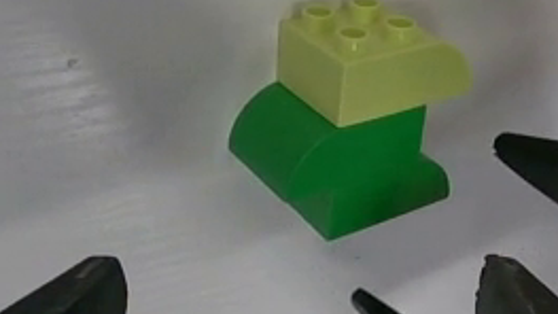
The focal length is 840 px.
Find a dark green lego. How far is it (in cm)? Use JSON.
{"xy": [349, 179], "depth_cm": 23.8}
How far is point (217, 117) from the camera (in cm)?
23.9
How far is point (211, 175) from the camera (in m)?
0.25
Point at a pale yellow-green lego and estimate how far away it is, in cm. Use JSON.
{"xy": [357, 62], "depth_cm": 21.8}
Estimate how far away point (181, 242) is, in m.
0.26
